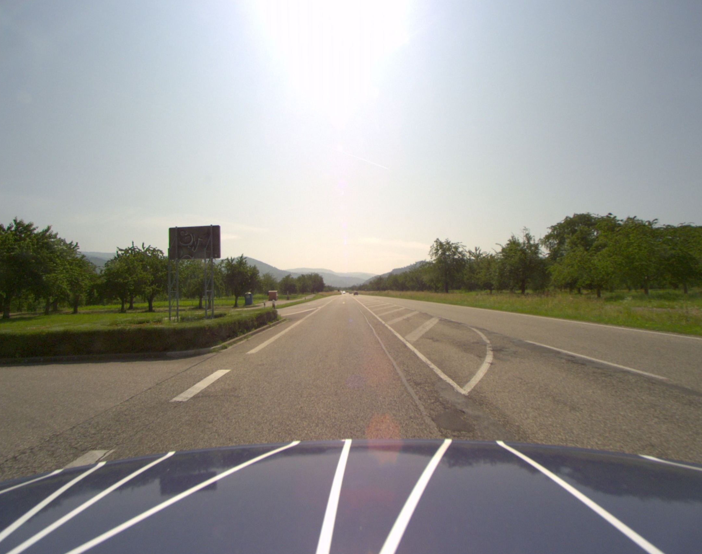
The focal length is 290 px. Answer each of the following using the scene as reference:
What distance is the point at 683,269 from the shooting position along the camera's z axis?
22.8m

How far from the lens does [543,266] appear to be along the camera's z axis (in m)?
30.2

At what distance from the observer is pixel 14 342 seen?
7.42 metres

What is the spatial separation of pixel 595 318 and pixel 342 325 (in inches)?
457

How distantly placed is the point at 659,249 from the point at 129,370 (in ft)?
115

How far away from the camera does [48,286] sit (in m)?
23.8

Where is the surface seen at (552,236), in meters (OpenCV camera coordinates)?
(48.43, -9.45, 71.79)

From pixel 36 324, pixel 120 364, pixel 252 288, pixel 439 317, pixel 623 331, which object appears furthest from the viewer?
pixel 252 288

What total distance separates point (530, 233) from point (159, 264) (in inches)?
1704

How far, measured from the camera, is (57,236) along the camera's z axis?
25.4 m

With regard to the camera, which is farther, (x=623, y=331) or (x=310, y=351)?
(x=623, y=331)

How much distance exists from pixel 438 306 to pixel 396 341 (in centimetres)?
1790

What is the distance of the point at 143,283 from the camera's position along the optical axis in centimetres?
3222

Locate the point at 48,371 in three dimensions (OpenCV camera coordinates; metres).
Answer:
(-7.20, 2.25, 6.85)

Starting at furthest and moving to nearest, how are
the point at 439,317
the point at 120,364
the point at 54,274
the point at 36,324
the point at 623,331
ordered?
the point at 54,274 → the point at 36,324 → the point at 439,317 → the point at 623,331 → the point at 120,364

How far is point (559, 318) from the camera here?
1313 cm

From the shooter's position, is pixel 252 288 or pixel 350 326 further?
pixel 252 288

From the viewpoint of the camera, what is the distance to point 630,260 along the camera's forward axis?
22.3 m

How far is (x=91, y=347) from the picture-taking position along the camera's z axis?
741 centimetres

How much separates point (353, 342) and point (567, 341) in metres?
6.30

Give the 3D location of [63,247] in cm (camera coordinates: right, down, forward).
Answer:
(-2930, -294, 3008)

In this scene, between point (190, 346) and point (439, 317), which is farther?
point (439, 317)

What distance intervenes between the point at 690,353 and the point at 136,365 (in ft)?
42.2
